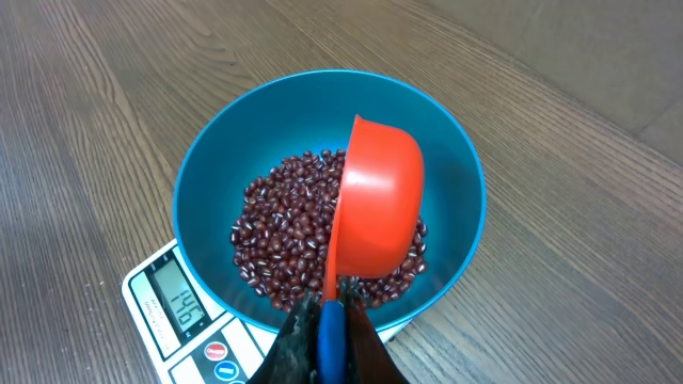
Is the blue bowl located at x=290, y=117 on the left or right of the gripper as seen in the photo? left
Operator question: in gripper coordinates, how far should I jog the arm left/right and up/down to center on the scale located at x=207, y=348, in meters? 0.087 left, then 0.117 down
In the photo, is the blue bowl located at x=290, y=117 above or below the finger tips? above
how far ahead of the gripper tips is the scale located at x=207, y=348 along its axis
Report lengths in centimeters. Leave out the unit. 9.0
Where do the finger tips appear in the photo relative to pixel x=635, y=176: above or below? below
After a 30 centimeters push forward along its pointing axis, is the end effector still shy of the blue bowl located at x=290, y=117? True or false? false
